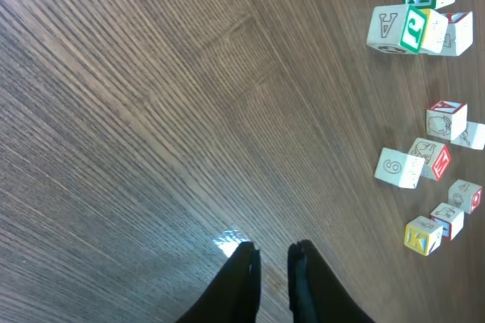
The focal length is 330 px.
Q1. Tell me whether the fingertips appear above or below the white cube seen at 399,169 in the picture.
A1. below

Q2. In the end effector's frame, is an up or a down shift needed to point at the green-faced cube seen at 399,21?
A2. up

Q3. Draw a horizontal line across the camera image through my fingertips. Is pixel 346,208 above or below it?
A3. above

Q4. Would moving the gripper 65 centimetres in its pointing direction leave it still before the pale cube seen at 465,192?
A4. no

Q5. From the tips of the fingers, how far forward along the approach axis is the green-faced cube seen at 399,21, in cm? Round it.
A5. 18

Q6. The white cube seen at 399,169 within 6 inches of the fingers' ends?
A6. no

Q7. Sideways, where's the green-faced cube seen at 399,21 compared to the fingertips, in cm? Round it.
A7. right: 9

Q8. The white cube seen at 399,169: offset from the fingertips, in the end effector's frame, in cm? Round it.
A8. right: 11, down: 8, forward: 18

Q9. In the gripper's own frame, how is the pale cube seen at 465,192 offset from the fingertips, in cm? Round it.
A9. right: 24, down: 17, forward: 28

